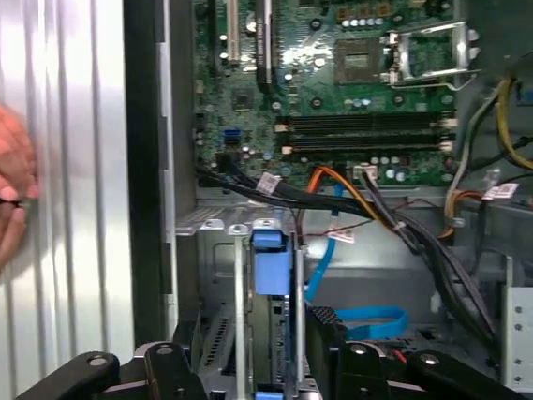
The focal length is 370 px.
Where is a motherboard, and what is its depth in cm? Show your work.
Location: (332, 52)
Edges: (194, 68), (467, 68)
Size in the image = 467 - 194 = 273 px
Real size ≈ 24.7 cm
Distance = focal length · real size / size in the image = 370 · 24.7 / 273 = 33.5 cm
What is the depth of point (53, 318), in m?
0.429
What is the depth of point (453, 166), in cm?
33.9
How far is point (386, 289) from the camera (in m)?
0.372
